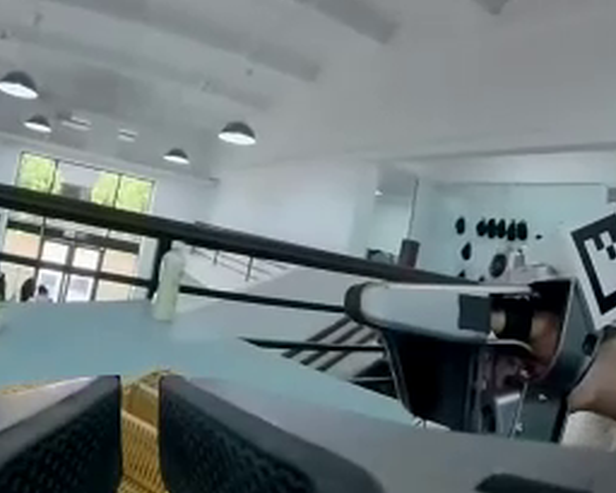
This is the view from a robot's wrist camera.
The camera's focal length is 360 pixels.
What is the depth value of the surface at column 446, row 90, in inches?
It's roughly 162.4 in from the lens.
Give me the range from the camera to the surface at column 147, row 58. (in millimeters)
Roughly 4992 mm from the viewpoint.
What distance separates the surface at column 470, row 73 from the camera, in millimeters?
3913 mm from the camera.
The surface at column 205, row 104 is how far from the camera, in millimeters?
The depth is 6281 mm.
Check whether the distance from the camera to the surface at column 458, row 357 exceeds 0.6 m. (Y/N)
N
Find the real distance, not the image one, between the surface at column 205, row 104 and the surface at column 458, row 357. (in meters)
I get 6.871 m.
